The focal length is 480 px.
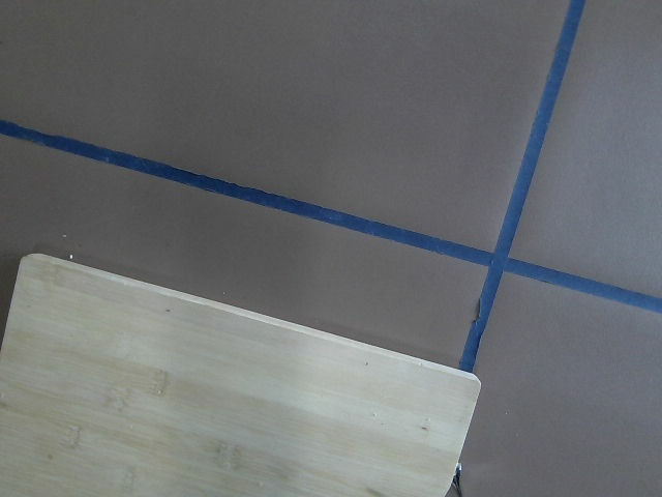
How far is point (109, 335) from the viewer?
1.080 feet

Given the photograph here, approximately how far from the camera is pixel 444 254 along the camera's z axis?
1.108 ft

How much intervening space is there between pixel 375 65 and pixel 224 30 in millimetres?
107

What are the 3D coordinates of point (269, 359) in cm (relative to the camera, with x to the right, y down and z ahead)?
(-4.3, 7.8, 33.0)

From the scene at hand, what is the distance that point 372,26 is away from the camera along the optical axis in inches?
12.90

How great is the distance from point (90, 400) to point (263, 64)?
0.26 m

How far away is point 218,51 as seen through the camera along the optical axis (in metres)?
0.33

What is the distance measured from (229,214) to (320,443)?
0.17 meters

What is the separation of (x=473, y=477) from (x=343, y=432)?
0.10m

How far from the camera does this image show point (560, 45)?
32.6 centimetres

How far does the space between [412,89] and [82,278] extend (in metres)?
0.26

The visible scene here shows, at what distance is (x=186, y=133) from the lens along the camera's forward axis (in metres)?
0.34

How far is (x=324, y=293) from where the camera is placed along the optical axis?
1.119ft

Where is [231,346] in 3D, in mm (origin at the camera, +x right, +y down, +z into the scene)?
(-69, 69, 329)

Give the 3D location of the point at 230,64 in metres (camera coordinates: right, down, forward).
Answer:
(-0.070, -0.126, 0.332)

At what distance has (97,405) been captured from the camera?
331mm

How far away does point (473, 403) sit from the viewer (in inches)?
13.00

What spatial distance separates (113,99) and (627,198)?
367 millimetres
